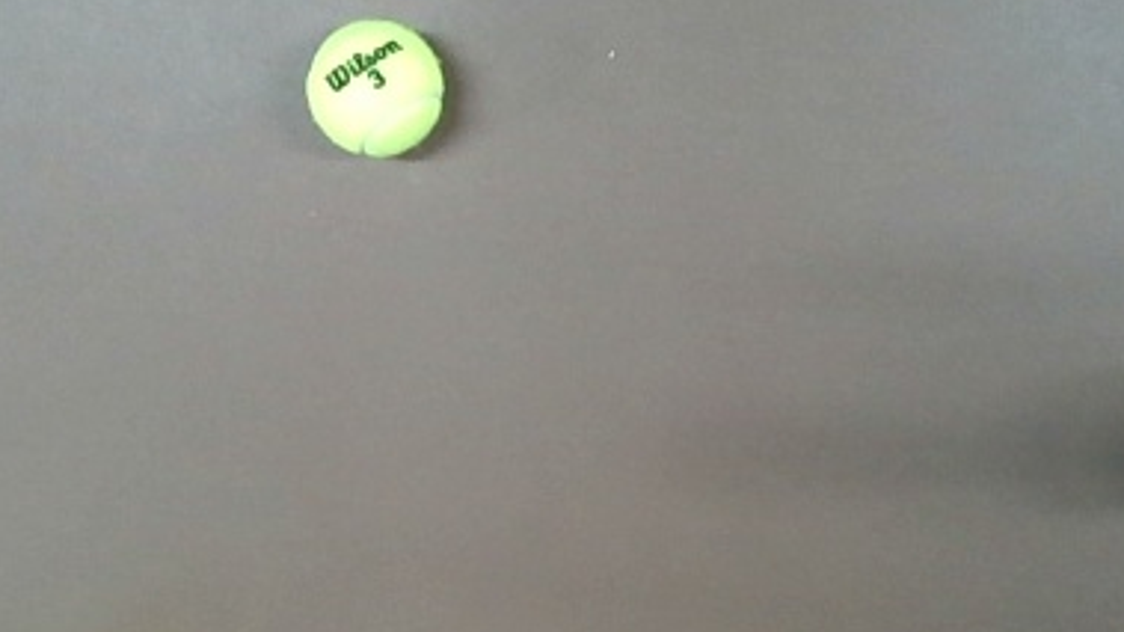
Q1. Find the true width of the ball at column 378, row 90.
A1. That'd be about 6.7 cm.

